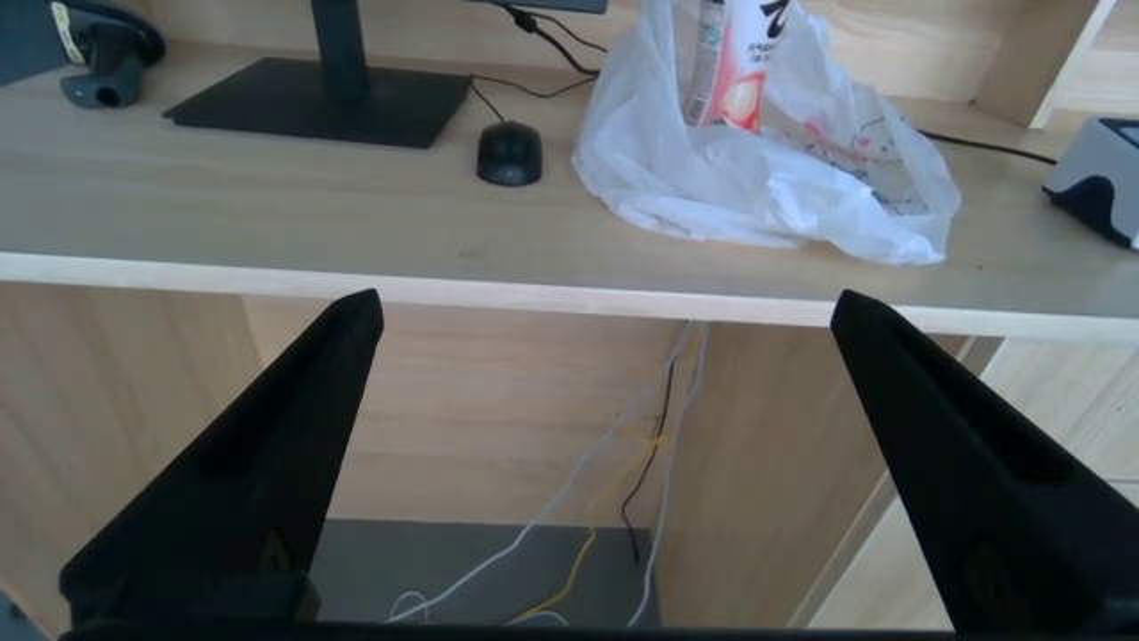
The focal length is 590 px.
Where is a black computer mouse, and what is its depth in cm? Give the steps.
Pixel: (511, 141)
Opposite edges: (479, 154), (541, 154)
Size in the image = 541 - 479 = 62 px
Real size ≈ 4.9 cm
Distance from the camera = focal length * real size / size in the image = 590 * 4.9 / 62 = 46.6 cm
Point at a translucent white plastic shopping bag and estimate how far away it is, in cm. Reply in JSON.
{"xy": [840, 180], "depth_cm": 34.1}
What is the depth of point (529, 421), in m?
1.114
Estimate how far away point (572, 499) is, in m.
1.253
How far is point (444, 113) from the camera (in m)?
0.550
